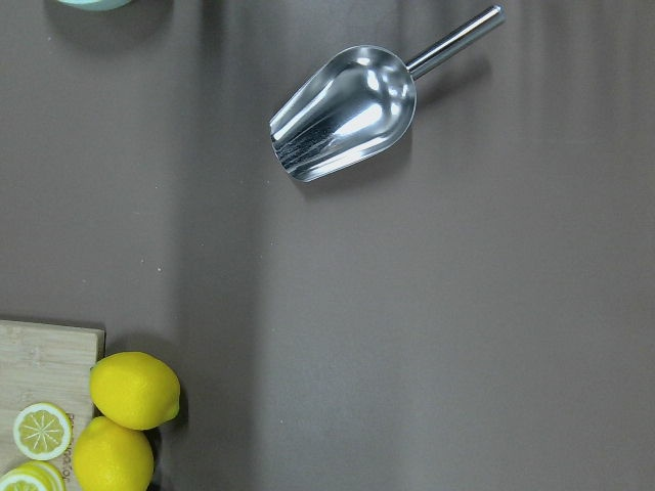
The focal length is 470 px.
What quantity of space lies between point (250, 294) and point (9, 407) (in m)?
0.269

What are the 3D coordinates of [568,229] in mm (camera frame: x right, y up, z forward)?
(237, 14, 467)

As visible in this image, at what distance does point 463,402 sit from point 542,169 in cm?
24.5

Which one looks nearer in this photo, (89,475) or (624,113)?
(89,475)

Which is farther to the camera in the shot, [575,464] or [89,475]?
[575,464]

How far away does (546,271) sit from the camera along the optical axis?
0.469 metres

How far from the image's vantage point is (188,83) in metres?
0.480

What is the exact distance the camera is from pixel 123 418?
432 millimetres

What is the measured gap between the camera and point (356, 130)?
0.453 meters

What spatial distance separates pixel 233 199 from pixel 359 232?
0.432 feet

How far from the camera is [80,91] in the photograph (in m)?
0.484

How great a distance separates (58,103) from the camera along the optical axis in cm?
48.6

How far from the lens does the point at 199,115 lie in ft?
1.575

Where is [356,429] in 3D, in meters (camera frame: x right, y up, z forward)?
(0.028, -0.188, 0.480)

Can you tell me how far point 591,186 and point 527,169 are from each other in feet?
0.210

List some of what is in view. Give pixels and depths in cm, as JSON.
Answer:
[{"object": "metal scoop", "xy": [348, 112], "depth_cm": 45.1}]

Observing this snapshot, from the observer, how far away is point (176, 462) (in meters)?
0.488
